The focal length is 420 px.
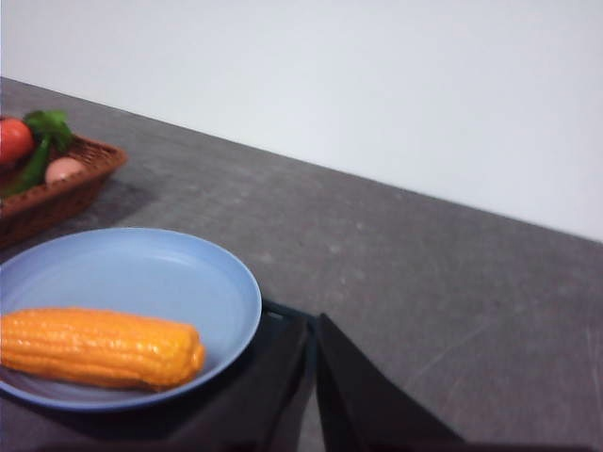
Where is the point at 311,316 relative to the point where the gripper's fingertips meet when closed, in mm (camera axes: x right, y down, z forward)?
(1, 52, 253)

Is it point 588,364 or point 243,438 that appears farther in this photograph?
point 588,364

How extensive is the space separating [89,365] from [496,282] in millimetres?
429

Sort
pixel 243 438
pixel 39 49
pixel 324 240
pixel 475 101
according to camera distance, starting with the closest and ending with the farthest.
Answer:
pixel 243 438, pixel 324 240, pixel 475 101, pixel 39 49

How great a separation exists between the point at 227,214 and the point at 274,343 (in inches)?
17.49

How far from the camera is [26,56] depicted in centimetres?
84.5

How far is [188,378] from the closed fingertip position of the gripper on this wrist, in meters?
0.175

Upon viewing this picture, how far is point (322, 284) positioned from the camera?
43.4cm

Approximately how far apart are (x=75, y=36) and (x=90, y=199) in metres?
0.497

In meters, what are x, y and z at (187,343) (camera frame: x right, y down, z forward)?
(-0.075, 0.074, 0.265)

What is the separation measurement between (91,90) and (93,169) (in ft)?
1.623

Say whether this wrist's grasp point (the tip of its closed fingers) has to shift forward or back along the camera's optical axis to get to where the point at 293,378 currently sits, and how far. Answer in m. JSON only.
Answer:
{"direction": "back", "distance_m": 0.035}

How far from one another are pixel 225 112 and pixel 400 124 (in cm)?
31.4

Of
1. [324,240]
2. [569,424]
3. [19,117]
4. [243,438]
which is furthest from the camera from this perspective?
[19,117]

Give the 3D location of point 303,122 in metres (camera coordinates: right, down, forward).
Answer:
(-0.009, -0.177, 0.738)

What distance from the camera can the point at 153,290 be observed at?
1.207 feet

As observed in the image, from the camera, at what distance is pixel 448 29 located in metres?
0.615

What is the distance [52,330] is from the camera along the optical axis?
25.6 centimetres

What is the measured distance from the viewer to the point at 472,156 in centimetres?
67.7

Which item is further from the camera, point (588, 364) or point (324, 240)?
point (324, 240)

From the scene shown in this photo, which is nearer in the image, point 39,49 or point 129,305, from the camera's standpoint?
point 129,305

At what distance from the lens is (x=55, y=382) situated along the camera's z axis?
0.872ft

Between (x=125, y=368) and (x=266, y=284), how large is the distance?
0.588 ft

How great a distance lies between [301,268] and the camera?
45.3cm

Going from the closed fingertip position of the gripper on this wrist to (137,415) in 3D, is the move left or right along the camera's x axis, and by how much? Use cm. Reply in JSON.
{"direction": "left", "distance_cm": 10.8}

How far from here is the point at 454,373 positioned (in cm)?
35.5

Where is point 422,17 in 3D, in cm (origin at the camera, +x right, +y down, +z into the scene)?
(16.4, -30.1, 61.8)
